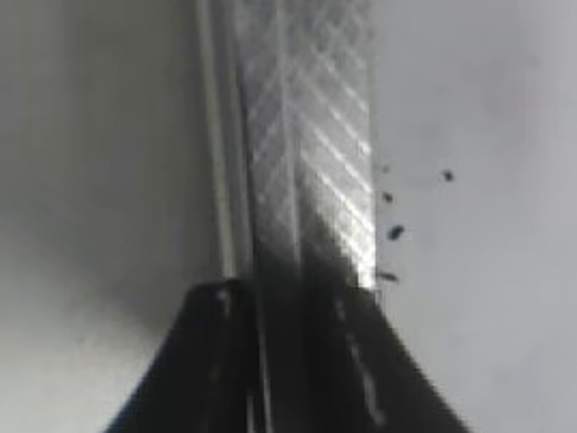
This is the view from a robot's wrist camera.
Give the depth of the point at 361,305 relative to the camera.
approx. 4.4 inches
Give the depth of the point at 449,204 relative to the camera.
approx. 5.1 inches
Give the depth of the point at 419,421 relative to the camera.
approx. 3.6 inches
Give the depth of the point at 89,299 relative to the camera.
approx. 4.8 inches
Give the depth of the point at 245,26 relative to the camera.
approx. 4.1 inches
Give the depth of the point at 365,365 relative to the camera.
approx. 3.9 inches
